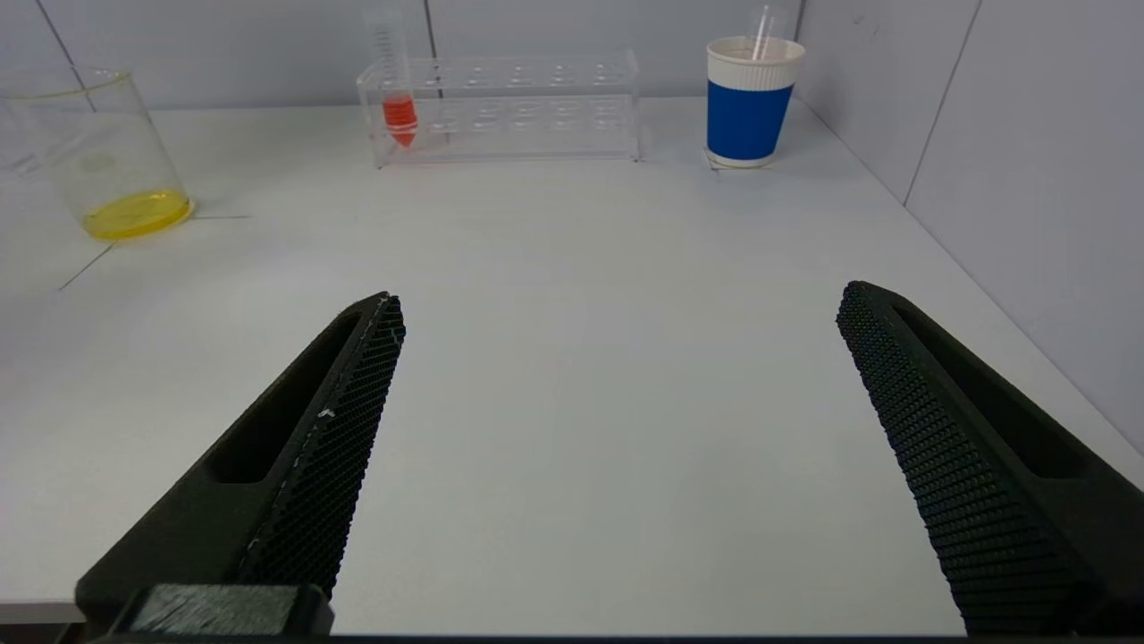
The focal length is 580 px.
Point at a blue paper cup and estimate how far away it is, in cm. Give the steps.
Position in the image: (748, 83)
Opposite edges: (755, 167), (756, 60)
Span in the image = sqrt((756 - 755)^2 + (167 - 60)^2) = 107 px
Real span ≈ 8.8 cm
Depth = focal length * real span / span in the image = 580 * 8.8 / 107 = 47.7 cm
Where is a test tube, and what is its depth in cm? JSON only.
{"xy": [399, 110], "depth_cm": 50.2}
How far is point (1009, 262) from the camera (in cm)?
34.0
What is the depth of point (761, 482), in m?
0.26
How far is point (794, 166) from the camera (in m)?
0.51
